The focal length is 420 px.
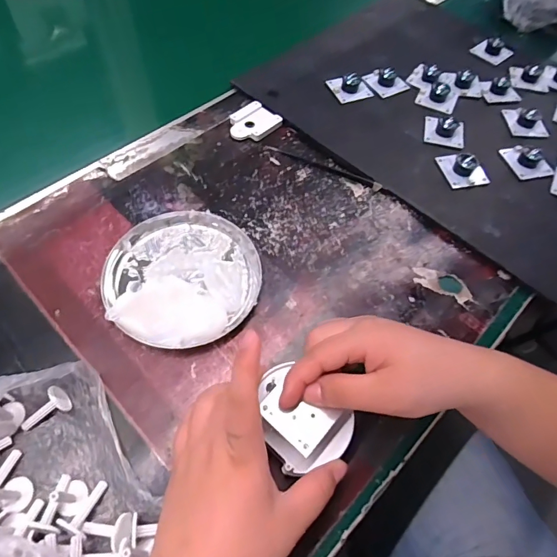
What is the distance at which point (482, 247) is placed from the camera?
39.5cm

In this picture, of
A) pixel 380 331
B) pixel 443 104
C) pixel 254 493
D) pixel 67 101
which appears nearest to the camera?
pixel 254 493

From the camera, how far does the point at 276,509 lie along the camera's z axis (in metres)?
0.24

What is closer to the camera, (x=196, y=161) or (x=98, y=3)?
(x=196, y=161)

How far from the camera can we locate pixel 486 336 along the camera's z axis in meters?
0.36

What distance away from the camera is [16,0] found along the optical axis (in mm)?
629

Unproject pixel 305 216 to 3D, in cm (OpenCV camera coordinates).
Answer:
(2.6, -6.0, 40.9)

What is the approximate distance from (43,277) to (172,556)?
24.3 cm

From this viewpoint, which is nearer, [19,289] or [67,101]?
[19,289]

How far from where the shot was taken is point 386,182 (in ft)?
1.40

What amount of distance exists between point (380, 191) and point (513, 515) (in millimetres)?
370

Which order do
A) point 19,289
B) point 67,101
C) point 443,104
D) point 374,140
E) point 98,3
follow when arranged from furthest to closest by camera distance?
point 67,101 > point 98,3 > point 443,104 > point 374,140 > point 19,289

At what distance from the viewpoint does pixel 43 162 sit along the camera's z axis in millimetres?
899

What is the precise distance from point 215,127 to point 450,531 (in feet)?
1.62

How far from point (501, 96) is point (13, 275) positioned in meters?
0.56

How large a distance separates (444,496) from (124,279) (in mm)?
410

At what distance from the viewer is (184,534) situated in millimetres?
225

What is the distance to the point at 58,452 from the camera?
29.2cm

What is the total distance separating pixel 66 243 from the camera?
14.75 inches

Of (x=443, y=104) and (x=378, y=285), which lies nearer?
(x=378, y=285)

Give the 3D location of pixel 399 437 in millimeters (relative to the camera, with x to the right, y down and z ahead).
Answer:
(86, 113, 308)

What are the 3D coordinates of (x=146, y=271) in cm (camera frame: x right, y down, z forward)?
(-11.4, -0.6, 36.5)

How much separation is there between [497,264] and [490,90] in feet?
0.84
